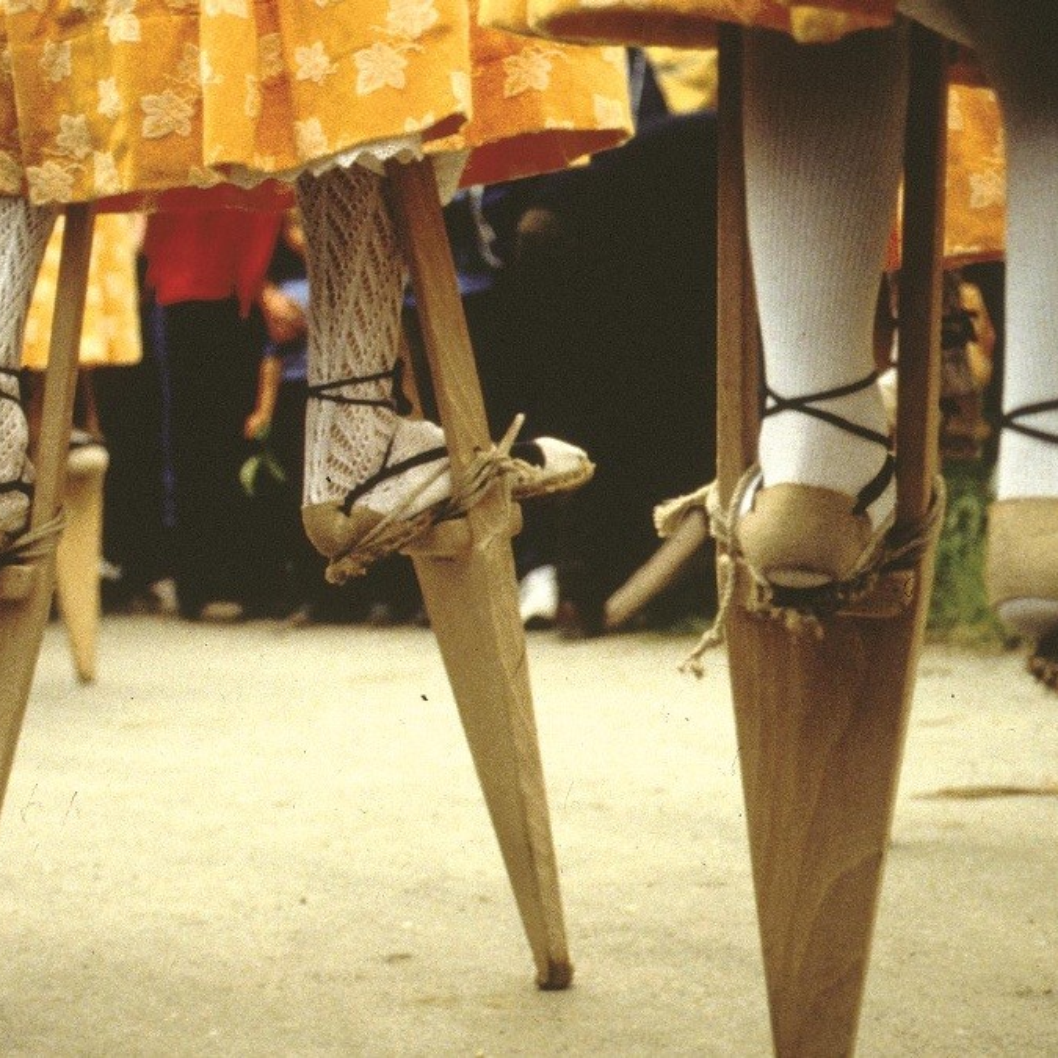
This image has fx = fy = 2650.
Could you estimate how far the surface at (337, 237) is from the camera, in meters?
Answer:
2.27 m
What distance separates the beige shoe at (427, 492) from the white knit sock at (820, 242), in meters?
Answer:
0.56 m
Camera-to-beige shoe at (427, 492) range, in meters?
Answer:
2.18 m
